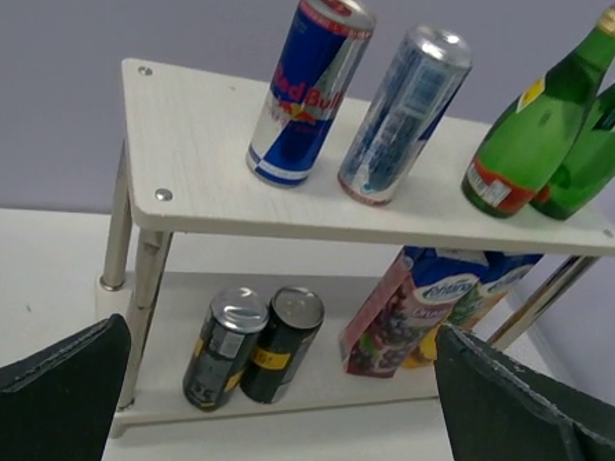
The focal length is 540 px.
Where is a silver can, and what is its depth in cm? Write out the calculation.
Pixel: (430, 66)
Edge pixels: (358, 201), (449, 32)
Span in pixels = √((449 − 358)² + (201 − 32)²) = 192 px
Real span ≈ 14.0 cm
Distance = focal length × real span / span in pixels = 540 × 14.0 / 192 = 39.4 cm
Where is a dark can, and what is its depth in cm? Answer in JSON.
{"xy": [286, 338], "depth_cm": 52.4}
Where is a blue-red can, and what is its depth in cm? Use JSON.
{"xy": [333, 25], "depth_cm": 32.8}
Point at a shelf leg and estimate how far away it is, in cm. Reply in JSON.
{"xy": [574, 267], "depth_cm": 58.8}
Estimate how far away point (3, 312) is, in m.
0.647
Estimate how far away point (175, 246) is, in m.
0.811
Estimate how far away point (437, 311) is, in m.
0.585
